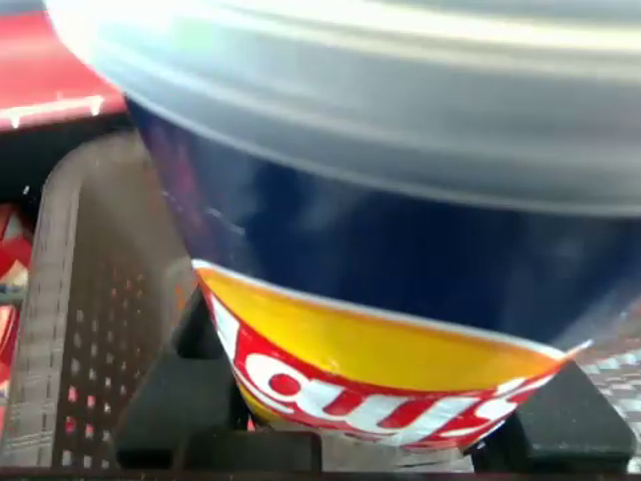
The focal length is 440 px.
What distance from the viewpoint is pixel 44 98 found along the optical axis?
0.21 m

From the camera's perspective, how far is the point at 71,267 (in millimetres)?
183

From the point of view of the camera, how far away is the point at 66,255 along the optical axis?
186 mm

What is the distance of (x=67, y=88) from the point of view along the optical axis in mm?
208

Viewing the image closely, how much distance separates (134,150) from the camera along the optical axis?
0.23 m

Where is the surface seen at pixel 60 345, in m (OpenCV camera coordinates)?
(-0.098, 0.040, 0.163)

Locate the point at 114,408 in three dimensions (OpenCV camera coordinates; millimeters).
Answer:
(-89, 72, 187)

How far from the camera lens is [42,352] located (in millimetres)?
161

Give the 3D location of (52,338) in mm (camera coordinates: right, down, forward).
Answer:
(-102, 37, 165)

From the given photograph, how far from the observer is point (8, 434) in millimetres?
145

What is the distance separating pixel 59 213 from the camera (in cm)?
19.8

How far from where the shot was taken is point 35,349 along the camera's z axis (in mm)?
162
